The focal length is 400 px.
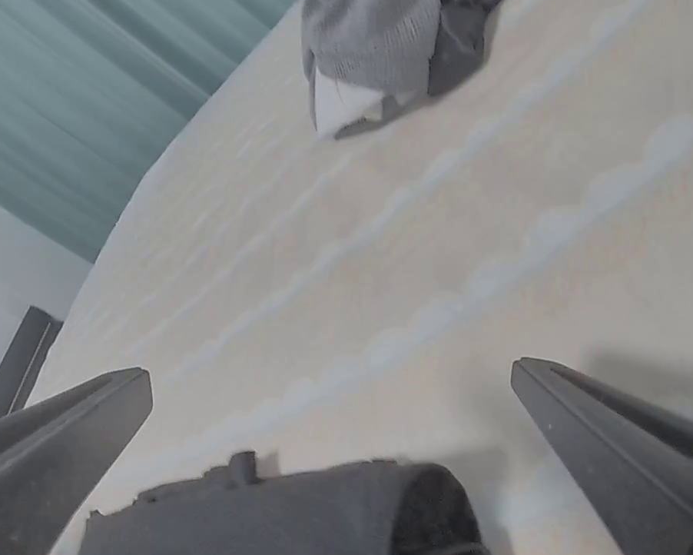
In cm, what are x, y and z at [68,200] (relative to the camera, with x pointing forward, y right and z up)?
(198.4, -161.9, 37.4)

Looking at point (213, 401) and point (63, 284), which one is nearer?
point (213, 401)

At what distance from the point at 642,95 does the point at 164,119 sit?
187.7 cm

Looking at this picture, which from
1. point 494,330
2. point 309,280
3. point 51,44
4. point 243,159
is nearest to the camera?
point 494,330

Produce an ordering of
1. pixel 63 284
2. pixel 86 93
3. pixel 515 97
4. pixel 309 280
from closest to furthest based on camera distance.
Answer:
pixel 515 97, pixel 309 280, pixel 86 93, pixel 63 284

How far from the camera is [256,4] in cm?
123.0

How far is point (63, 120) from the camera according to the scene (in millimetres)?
1572

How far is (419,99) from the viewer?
0.247 m

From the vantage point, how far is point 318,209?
281 mm

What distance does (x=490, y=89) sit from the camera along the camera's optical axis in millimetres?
199

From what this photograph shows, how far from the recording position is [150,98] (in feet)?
4.992

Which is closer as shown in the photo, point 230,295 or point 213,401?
point 213,401

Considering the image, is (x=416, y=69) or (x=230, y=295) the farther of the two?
(x=230, y=295)

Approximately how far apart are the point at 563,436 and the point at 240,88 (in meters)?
0.929

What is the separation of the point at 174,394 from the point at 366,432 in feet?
0.688

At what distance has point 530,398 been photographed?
0.093 meters

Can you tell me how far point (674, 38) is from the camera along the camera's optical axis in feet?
0.392

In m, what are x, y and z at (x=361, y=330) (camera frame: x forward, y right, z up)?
(0.197, 0.007, -0.026)

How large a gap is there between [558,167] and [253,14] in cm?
151.7

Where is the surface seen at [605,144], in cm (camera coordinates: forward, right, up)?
(13.5, 10.3, 4.6)

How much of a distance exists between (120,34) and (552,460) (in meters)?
1.831

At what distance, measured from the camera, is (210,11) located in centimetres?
123.6

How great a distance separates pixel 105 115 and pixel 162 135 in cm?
30.1
